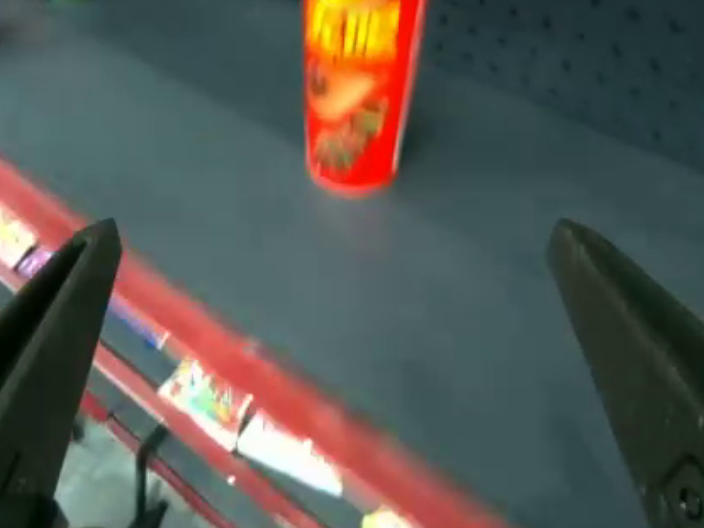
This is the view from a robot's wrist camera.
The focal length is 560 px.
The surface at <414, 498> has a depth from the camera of 28.2 cm.
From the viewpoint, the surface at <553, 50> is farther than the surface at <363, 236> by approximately 5.8 cm.
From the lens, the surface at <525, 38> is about 42.8 cm away.
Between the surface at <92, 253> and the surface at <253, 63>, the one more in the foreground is the surface at <92, 253>.
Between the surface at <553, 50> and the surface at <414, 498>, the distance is 32.7 cm.
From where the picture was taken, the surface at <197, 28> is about 49.6 cm away.
